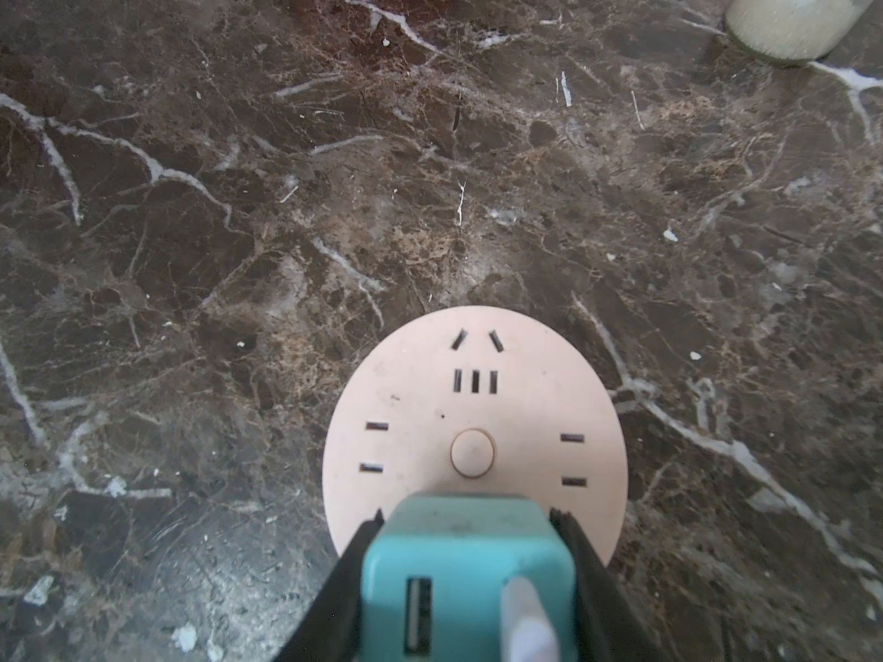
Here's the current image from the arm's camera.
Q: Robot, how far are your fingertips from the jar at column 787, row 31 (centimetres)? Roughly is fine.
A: 29
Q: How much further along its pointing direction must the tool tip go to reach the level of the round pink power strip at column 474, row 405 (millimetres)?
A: 41
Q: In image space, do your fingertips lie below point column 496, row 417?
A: yes
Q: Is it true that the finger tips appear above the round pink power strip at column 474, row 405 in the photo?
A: no
